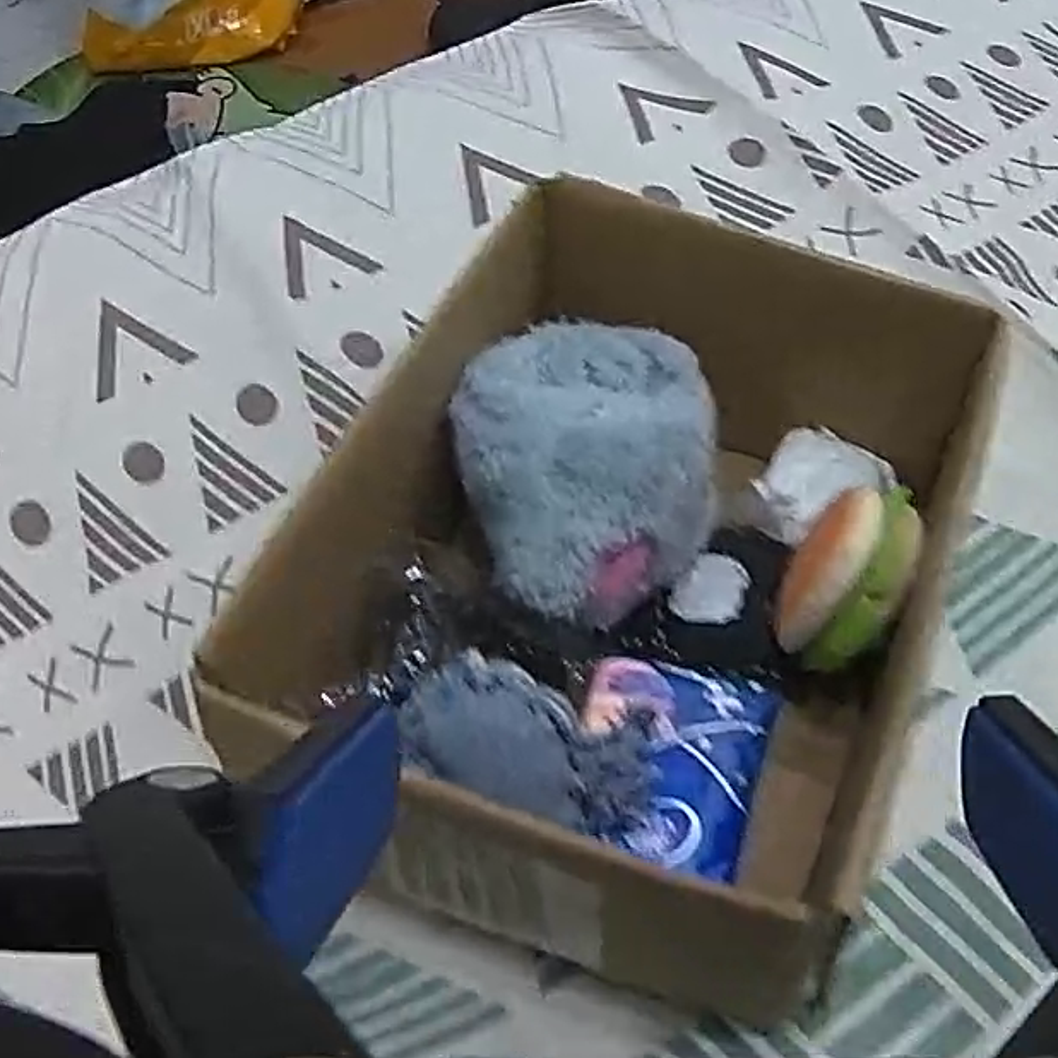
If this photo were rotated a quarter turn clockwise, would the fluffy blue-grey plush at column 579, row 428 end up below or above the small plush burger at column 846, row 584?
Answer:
Above.
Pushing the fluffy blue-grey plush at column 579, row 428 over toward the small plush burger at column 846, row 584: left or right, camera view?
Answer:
Right.
